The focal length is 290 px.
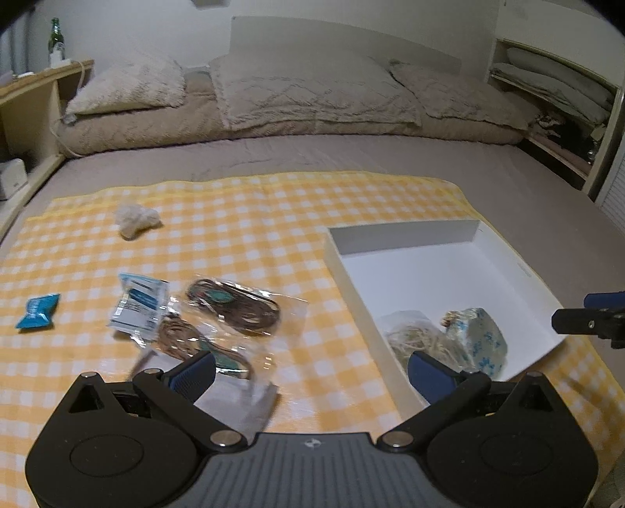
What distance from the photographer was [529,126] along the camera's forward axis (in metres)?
1.05

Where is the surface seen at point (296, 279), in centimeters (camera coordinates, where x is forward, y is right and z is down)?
(38.3, -2.0, -0.8)

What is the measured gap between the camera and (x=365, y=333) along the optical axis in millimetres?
315

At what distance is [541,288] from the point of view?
1.174 ft

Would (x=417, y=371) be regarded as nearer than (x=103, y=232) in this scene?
Yes

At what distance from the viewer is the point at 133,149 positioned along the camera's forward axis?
0.64 meters

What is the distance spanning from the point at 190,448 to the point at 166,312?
1.002ft

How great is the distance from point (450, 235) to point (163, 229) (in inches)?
19.21

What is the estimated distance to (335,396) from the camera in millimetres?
272

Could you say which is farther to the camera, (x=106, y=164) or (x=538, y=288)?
(x=106, y=164)

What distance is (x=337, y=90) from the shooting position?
794 mm

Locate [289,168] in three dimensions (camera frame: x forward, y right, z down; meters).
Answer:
(0.613, -0.051, -0.261)

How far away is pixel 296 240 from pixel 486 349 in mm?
307

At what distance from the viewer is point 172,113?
2.160ft

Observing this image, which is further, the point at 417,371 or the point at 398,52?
the point at 398,52

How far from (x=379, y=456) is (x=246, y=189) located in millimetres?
540

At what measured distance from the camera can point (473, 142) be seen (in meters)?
1.00

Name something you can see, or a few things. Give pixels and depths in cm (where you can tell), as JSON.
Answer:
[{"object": "flat white pouch", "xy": [238, 399], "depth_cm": 24.0}, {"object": "teal tag", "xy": [225, 360], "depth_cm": 28.1}, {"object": "small blue wrapper", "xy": [37, 311]}, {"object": "small blue-and-white packet", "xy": [139, 309], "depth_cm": 29.5}]
